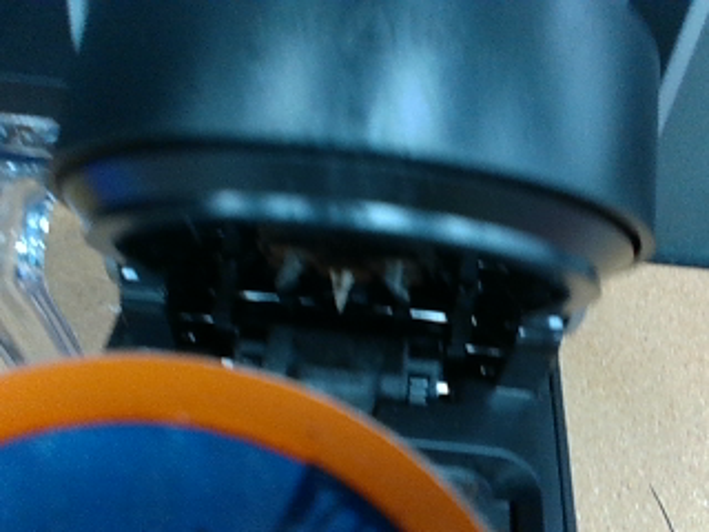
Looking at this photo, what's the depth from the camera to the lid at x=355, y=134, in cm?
~7.9 cm
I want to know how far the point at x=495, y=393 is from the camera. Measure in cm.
~17.5 cm
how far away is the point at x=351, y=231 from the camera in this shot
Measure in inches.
~3.3 in
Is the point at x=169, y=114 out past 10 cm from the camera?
no
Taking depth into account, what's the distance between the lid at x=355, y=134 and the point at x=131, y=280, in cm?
~10.0 cm
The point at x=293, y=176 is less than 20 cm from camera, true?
yes
